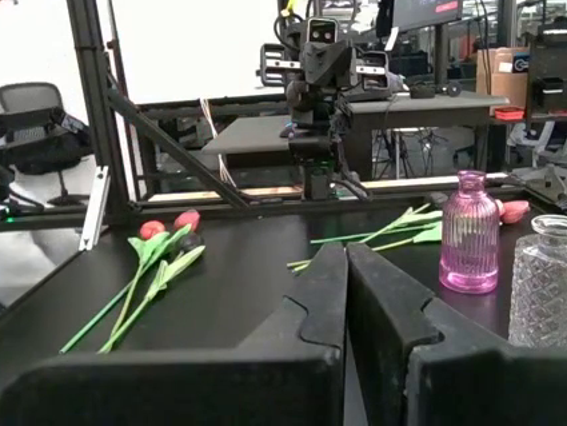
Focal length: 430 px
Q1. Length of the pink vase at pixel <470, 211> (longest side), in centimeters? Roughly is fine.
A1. About 13 centimetres

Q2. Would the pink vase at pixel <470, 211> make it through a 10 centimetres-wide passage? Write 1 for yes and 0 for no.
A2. 1

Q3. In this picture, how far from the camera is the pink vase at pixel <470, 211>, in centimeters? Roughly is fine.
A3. About 45 centimetres

